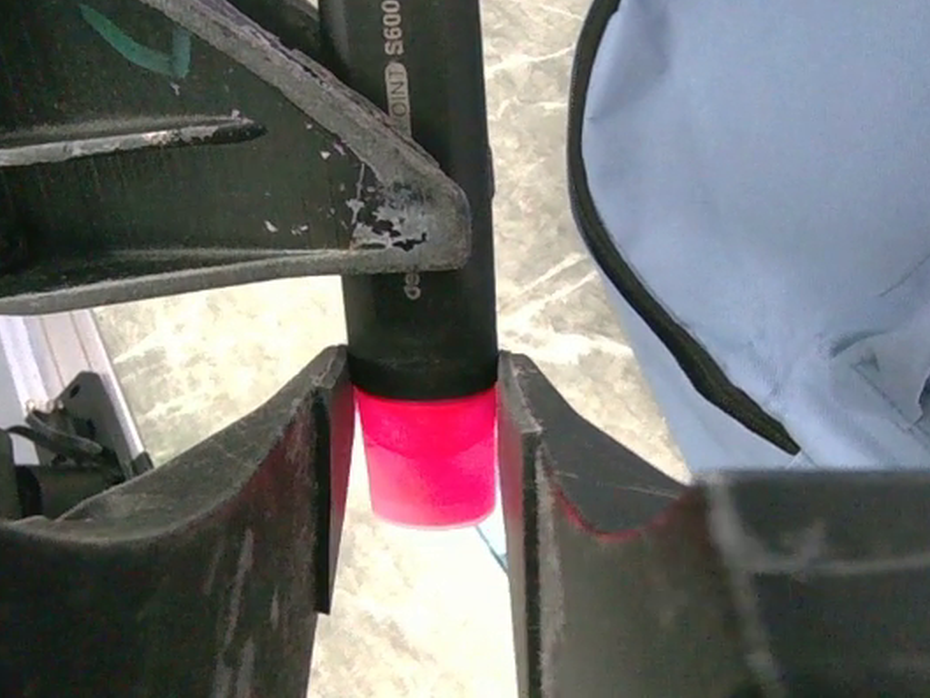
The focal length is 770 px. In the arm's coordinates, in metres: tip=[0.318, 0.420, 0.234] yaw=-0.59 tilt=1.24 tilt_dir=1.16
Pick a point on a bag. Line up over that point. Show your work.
Bag: at (881, 118)
Going straight down, the gripper lands at: (429, 368)
Offset right in the picture ≈ 0.096 m
Offset up in the picture ≈ 0.117 m
Picture right, in the arm's axes = (cos(yaw), sin(yaw)) = (cos(-0.59), sin(-0.59)) = (0.831, -0.556)
Picture up, in the arm's axes = (-sin(yaw), cos(yaw)) = (0.556, 0.831)
Move = offset right × picture right + offset up × picture up = 0.096 × (0.831, -0.556) + 0.117 × (0.556, 0.831) = (0.145, 0.044) m
Target = tip + move = (0.318, 0.420) + (0.145, 0.044) = (0.463, 0.464) m
Distance to move = √(0.145² + 0.044²) = 0.152 m
Lined up before moving (within 0.02 m)? 0.152 ≥ 0.02, so no
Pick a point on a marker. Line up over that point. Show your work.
Marker: at (399, 4)
Going straight down, the gripper lands at: (429, 368)
Offset right in the picture ≈ 0.023 m, ignoring height (the point only appears left of the landing spot because of the viewpoint)
Offset up in the picture ≈ 0.043 m
Picture right, in the arm's axes = (cos(yaw), sin(yaw)) = (cos(-0.59), sin(-0.59)) = (0.831, -0.556)
Picture up, in the arm's axes = (-sin(yaw), cos(yaw)) = (0.556, 0.831)
Move = offset right × picture right + offset up × picture up = 0.023 × (0.831, -0.556) + 0.043 × (0.556, 0.831) = (0.043, 0.023) m
Target = tip + move = (0.318, 0.420) + (0.043, 0.023) = (0.361, 0.443) m
Distance to move = √(0.043² + 0.023²) = 0.049 m
Lined up before moving (within 0.02 m)? 0.049 ≥ 0.02, so no
